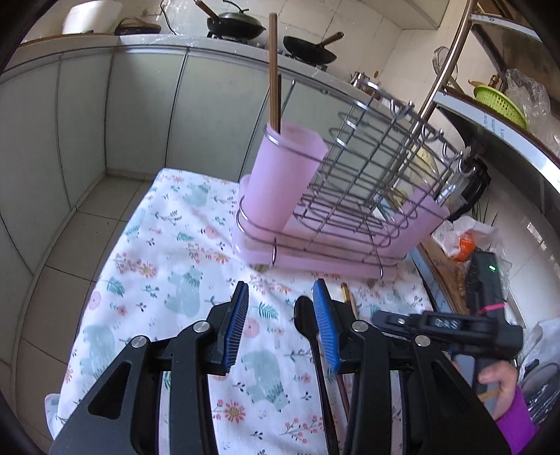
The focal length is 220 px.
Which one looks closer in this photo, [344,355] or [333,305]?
[344,355]

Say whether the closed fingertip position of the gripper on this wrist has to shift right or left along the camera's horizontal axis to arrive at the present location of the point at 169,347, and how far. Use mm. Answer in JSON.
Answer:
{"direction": "left", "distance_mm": 43}

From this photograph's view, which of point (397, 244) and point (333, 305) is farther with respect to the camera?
point (397, 244)

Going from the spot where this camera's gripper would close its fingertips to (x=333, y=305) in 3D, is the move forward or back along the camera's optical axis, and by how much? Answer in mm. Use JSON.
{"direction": "back", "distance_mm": 35}

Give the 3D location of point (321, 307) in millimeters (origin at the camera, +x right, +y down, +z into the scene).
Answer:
(20, 38, 100)

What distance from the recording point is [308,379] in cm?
18.5

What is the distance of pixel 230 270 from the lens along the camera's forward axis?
0.835 feet

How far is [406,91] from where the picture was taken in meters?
0.956

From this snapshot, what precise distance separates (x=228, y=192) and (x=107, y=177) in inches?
41.87

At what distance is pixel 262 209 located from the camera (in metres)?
0.226

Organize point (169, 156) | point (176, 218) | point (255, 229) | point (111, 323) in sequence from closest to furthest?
point (111, 323)
point (255, 229)
point (176, 218)
point (169, 156)

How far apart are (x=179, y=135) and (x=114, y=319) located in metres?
0.942

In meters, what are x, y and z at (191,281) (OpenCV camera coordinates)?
(-0.100, 0.057, 0.224)

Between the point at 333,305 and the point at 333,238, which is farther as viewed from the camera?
the point at 333,238

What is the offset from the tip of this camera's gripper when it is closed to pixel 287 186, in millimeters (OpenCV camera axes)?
(7, -77, 72)

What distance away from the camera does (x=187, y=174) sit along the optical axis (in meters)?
0.354

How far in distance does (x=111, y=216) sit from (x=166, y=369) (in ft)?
3.320

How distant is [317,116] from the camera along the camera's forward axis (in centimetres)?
90.1

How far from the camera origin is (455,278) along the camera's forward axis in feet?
1.278

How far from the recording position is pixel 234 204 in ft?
1.120

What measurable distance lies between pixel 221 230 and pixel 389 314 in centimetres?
24.1

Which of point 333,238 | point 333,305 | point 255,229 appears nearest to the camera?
point 333,305

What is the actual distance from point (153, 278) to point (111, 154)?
42.66 inches

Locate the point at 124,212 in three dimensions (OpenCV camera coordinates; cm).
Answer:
(-72.4, -8.1, 80.2)

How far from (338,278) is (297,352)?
14.0 centimetres

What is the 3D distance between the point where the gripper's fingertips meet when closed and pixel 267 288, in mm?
126

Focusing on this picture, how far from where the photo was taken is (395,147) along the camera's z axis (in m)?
1.039
